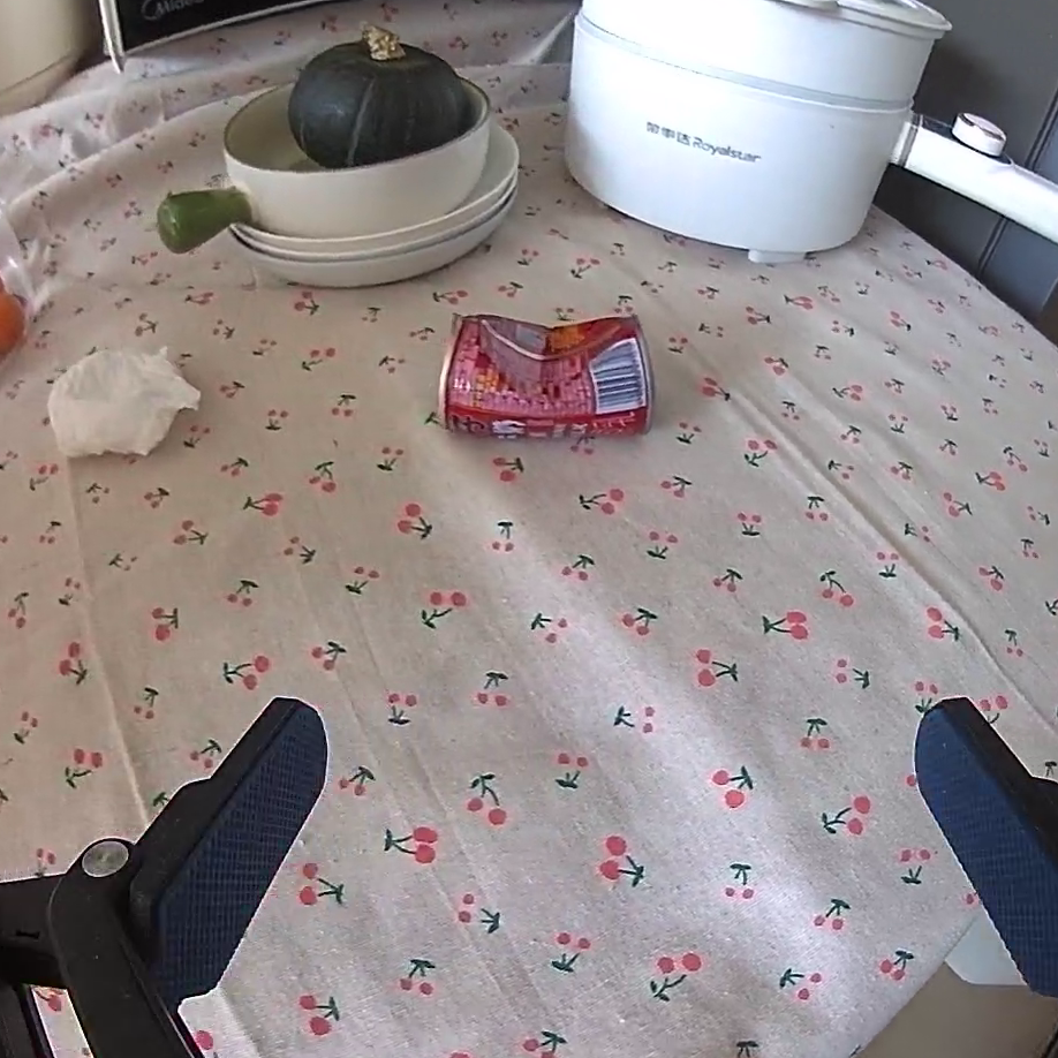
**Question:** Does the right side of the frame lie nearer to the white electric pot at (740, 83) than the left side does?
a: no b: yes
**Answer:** b

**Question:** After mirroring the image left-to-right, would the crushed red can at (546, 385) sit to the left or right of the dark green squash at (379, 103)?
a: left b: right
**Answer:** a

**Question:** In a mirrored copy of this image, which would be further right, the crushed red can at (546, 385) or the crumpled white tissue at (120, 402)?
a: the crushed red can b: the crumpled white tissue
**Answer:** b

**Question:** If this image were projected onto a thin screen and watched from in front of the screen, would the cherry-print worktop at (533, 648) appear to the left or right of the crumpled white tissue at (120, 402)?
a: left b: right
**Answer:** b

